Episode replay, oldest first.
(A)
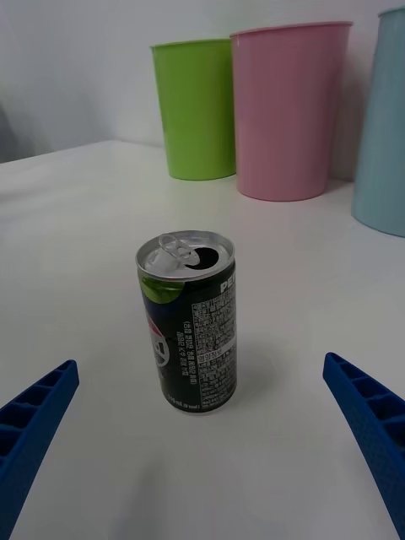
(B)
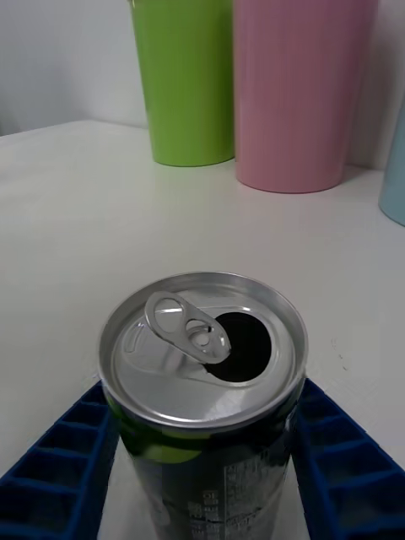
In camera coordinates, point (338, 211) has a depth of 37 cm.
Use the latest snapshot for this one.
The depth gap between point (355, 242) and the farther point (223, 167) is 21 cm.
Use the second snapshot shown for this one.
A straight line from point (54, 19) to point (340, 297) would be 98 cm long.
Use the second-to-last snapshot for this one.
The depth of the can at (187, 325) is 17 cm.
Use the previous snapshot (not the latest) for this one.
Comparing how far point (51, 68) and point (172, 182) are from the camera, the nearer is point (172, 182).
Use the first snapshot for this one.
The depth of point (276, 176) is 49 cm.
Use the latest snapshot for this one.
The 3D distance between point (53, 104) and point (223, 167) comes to 78 cm.
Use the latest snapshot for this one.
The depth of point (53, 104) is 102 cm.
